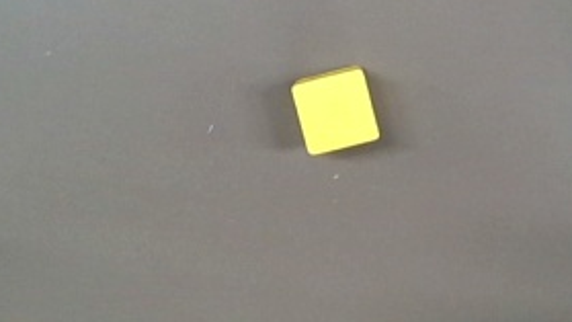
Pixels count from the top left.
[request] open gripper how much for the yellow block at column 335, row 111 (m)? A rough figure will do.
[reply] 0.05 meters.
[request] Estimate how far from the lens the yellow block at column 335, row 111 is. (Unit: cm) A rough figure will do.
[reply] 54 centimeters.
